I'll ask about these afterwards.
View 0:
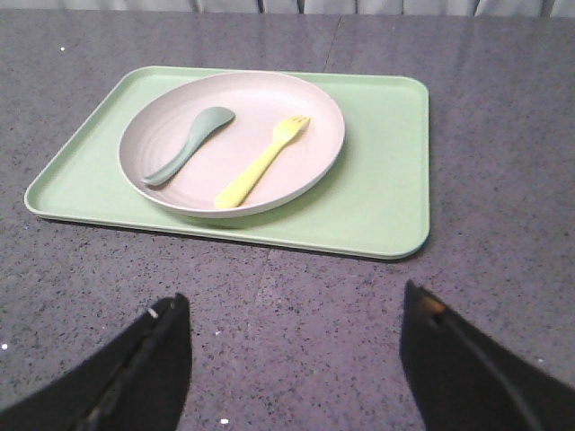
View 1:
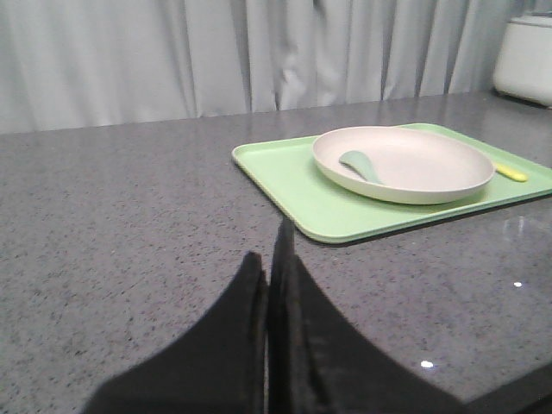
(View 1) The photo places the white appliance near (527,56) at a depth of 0.908m.
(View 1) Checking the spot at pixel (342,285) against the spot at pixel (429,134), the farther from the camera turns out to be the spot at pixel (429,134).
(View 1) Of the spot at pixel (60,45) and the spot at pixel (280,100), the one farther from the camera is the spot at pixel (280,100).
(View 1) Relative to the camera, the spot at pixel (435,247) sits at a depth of 0.408m.
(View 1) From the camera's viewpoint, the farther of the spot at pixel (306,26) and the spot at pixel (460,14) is the spot at pixel (460,14).
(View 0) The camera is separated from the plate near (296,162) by 0.441m.
